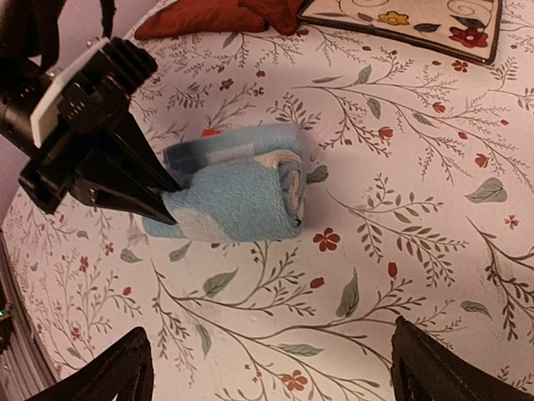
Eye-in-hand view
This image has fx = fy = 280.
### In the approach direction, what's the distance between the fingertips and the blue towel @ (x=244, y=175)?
0.085 m.

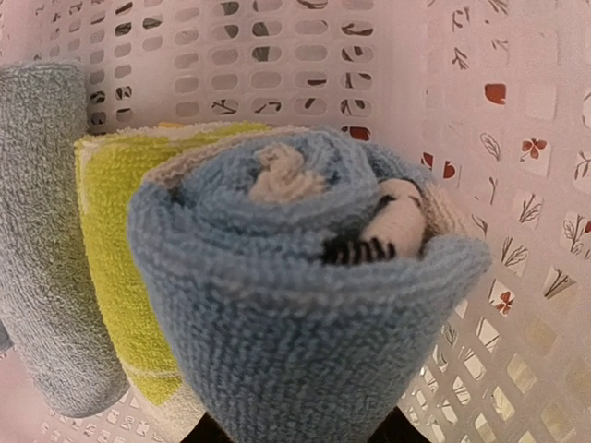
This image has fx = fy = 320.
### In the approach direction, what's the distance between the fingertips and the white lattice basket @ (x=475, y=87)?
0.008 m.

